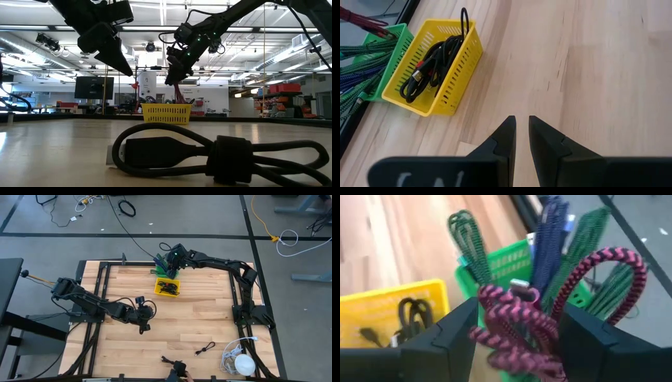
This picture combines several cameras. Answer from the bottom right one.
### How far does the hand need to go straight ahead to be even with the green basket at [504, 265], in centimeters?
13

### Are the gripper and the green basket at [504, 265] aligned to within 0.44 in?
no

